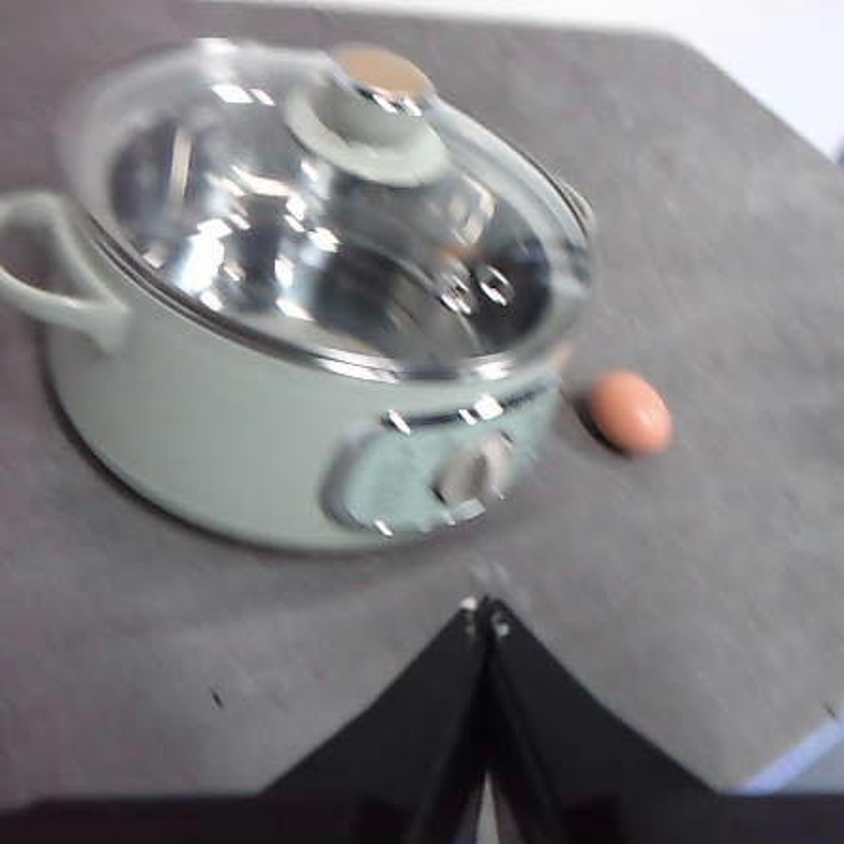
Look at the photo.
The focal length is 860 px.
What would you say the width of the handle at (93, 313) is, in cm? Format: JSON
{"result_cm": 3.5}
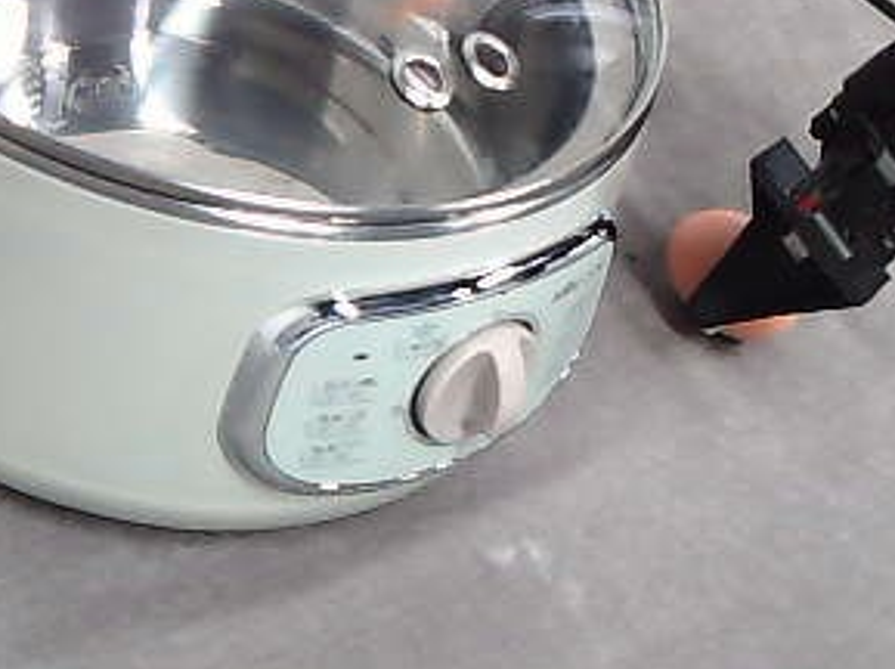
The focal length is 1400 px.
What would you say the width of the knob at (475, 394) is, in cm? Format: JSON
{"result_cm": 3.4}
